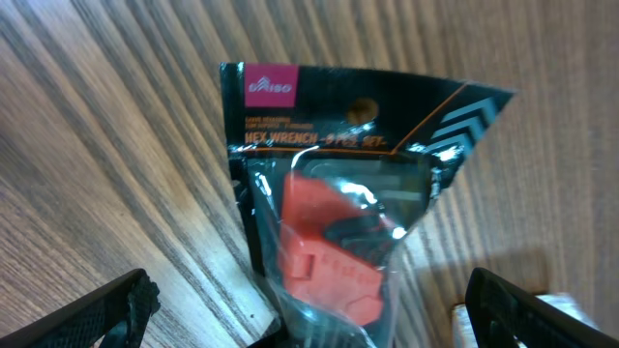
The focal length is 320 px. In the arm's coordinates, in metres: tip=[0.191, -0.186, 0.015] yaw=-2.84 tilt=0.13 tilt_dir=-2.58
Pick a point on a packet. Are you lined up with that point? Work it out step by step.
Packet: pixel (353, 139)
Going straight down, the gripper lands at: (304, 268)
Error right in the image ≈ 0.016 m
Error up in the image ≈ 0.041 m
Image right, in the arm's axes = (cos(yaw), sin(yaw)) = (cos(-2.84), sin(-2.84)) = (-0.955, -0.297)
Image up, in the arm's axes = (-sin(yaw), cos(yaw)) = (0.297, -0.955)
Move = error right × image right + error up × image up = 0.016 × (-0.955, -0.297) + 0.041 × (0.297, -0.955) = (-0.003, -0.044) m
New position = tip + move = (0.191, -0.186) + (-0.003, -0.044) = (0.188, -0.230) m
Length of the move = √((-0.003)² + (-0.044)²) = 0.044 m
Lined up (within 0.02 m)? 0.044 ≥ 0.02, so no
